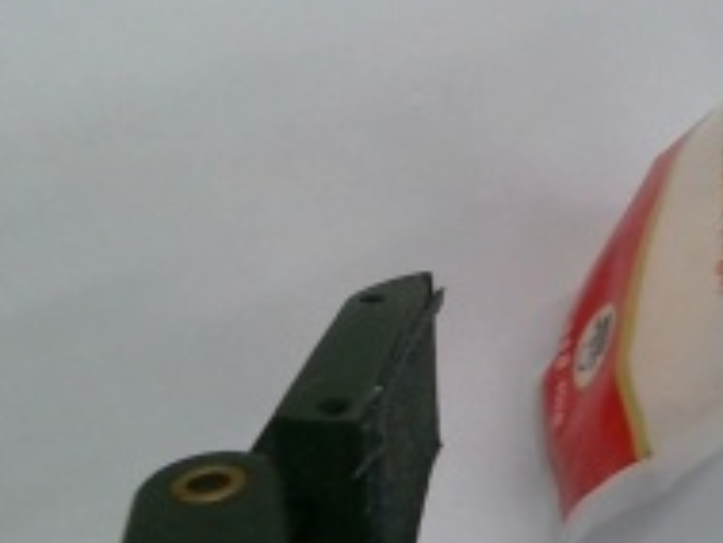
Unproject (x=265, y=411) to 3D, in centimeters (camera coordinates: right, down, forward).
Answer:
(-2.4, 3.6, 22.2)

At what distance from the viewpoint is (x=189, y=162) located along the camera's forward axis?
25.7 cm

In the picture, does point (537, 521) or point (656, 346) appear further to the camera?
point (537, 521)

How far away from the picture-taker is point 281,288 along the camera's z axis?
0.240 meters

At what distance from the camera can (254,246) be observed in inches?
9.67

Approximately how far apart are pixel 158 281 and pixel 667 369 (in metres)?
0.138

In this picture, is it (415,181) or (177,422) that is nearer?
(177,422)

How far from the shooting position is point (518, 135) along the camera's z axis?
0.281 metres

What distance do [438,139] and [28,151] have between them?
0.116 metres

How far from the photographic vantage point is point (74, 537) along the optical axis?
203mm

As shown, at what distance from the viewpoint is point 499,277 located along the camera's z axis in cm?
25.2

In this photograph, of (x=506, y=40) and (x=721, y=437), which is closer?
(x=721, y=437)

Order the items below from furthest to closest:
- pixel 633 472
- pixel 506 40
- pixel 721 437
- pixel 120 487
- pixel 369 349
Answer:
pixel 506 40 → pixel 120 487 → pixel 633 472 → pixel 721 437 → pixel 369 349

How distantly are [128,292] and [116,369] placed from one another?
2.2 centimetres

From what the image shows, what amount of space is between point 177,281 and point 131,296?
0.012 m

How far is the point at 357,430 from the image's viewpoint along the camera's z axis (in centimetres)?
7.8

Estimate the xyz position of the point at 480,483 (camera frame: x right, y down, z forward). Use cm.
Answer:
(3.2, 5.7, 21.8)

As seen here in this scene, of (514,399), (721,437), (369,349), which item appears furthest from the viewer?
(514,399)

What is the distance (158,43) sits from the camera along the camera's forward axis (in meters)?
0.277

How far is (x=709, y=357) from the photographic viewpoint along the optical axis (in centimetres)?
14.9

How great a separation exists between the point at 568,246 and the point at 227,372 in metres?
0.111

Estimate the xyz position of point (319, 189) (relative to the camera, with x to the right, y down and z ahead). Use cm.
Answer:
(-1.1, -2.4, 25.9)

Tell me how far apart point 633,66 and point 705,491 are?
16.5 centimetres
